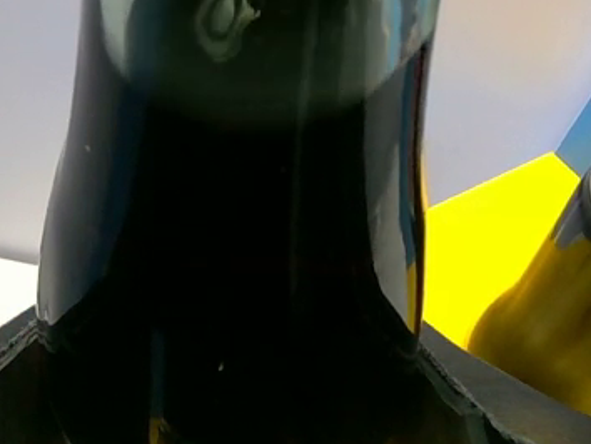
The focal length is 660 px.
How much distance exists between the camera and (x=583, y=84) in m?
0.378

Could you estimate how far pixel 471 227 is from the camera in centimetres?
35.3

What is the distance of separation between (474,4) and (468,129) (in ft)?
0.299

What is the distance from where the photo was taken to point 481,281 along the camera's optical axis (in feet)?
1.093

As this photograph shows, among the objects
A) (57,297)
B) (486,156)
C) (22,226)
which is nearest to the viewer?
(57,297)

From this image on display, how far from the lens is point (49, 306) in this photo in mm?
91

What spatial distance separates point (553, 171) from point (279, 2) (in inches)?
14.06

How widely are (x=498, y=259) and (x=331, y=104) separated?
0.293 m

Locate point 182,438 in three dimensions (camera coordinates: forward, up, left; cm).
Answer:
(8.9, -3.0, 1.6)

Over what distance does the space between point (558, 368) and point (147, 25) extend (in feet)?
0.747

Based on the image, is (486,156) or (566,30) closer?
(566,30)

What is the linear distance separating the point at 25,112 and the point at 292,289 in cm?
45.3

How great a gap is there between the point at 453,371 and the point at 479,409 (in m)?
0.015

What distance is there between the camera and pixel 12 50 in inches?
16.97

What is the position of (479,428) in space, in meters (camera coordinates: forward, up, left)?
(0.078, -0.024, -0.022)

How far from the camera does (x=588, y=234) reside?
207 millimetres

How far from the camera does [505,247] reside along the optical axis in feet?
1.141

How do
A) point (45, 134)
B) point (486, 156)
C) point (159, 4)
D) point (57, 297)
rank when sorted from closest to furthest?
point (159, 4), point (57, 297), point (486, 156), point (45, 134)

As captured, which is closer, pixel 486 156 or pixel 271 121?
pixel 271 121

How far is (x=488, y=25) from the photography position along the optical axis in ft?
1.217

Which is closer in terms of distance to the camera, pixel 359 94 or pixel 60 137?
pixel 359 94

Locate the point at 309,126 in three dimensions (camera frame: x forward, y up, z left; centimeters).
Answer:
(7.0, 1.0, -0.1)

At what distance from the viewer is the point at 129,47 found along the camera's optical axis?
6.6cm
